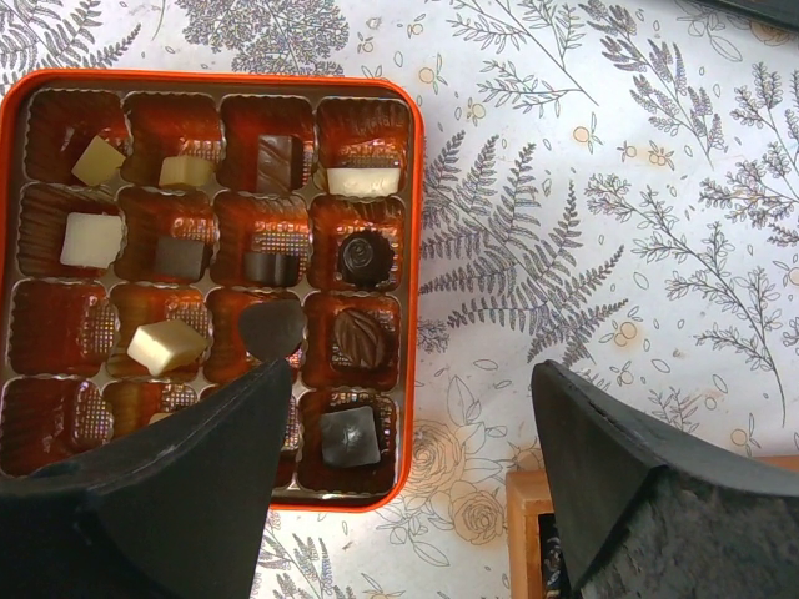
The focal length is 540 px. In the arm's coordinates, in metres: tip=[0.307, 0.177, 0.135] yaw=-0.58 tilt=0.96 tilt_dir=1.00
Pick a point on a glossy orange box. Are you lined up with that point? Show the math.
Glossy orange box: at (68, 396)
Where the gripper would land if it went straight down: (414, 365)
Gap right in the image ≈ -0.167 m
Gap up in the image ≈ -0.016 m
Image right, in the arm's axes = (cos(yaw), sin(yaw)) = (cos(-0.58), sin(-0.58)) = (0.836, -0.548)
Image up, in the arm's axes = (-sin(yaw), cos(yaw)) = (0.548, 0.836)
Move = gap right × image right + gap up × image up = -0.167 × (0.836, -0.548) + (-0.016) × (0.548, 0.836) = (-0.148, 0.078) m
Target = tip + move = (0.307, 0.177) + (-0.148, 0.078) = (0.159, 0.255) m
Length of the move = √((-0.148)² + 0.078²) = 0.167 m
Lined up (within 0.02 m)? 0.167 ≥ 0.02, so no
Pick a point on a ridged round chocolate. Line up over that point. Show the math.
Ridged round chocolate: at (358, 331)
Where the gripper would land if it went straight down: (414, 365)
Gap right in the image ≈ -0.028 m
Gap up in the image ≈ 0.015 m
Image right, in the arm's axes = (cos(yaw), sin(yaw)) = (cos(-0.58), sin(-0.58)) = (0.836, -0.548)
Image up, in the arm's axes = (-sin(yaw), cos(yaw)) = (0.548, 0.836)
Move = gap right × image right + gap up × image up = -0.028 × (0.836, -0.548) + 0.015 × (0.548, 0.836) = (-0.015, 0.028) m
Target = tip + move = (0.307, 0.177) + (-0.015, 0.028) = (0.292, 0.205) m
Length of the move = √((-0.015)² + 0.028²) = 0.032 m
Lined up before the move (within 0.02 m)? 0.032 ≥ 0.02, so no
